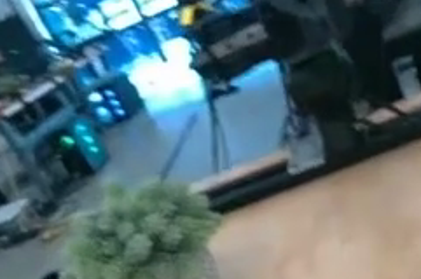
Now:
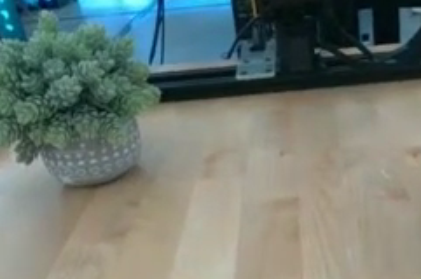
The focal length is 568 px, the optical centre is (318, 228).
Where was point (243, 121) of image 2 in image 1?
[304, 214]
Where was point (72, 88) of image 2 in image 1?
[144, 244]
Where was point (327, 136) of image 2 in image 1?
[384, 213]
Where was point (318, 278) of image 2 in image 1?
out of view
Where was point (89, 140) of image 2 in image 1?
out of view
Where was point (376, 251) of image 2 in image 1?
out of view
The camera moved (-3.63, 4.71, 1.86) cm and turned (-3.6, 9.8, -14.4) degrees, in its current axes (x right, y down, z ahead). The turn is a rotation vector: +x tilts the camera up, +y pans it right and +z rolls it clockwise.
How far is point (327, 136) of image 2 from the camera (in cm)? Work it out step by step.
Match in image 1: (384, 213)
Lens distortion: small
With the camera's turn undone = (384, 213) rotated by (3.6, -9.8, 14.4) degrees = (294, 182)
Shift in y = 182 - 136 = 46 px
Pixels from centre = 182 - 228 = -46 px
Depth = (focal length * move down - pixels from centre * move ahead) / shift = (568 * 4.71 - (-46) * 1.86) / 46 = (2675.28 - (-85.56)) / 46 = 2760.84 / 46 = 60.0 cm
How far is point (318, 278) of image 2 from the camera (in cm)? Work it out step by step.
Match in image 1: out of view, so can't triangulate
Estimated depth ~ 39.4 cm
